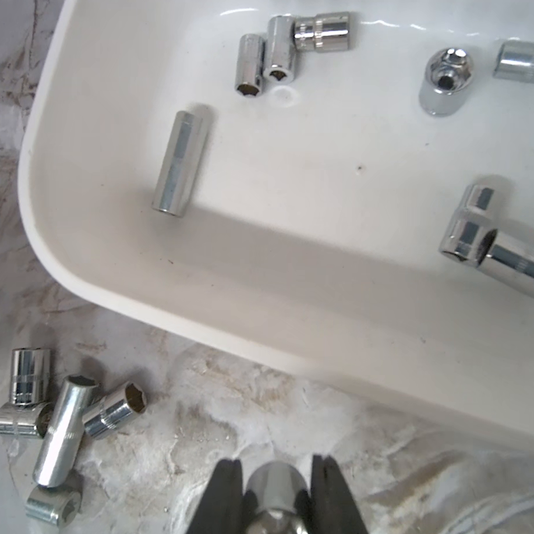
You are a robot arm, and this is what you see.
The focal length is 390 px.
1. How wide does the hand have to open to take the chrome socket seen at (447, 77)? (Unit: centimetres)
1.9
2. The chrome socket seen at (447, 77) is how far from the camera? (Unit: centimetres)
16.5
